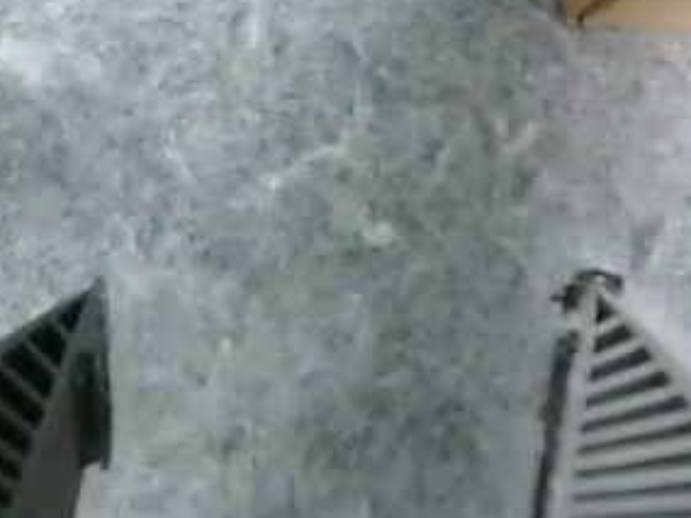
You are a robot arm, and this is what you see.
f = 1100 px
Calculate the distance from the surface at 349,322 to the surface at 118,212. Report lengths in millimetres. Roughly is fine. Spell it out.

forty-seven millimetres

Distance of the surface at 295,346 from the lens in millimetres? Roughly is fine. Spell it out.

two hundred one millimetres

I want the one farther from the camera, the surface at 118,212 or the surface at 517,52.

the surface at 517,52

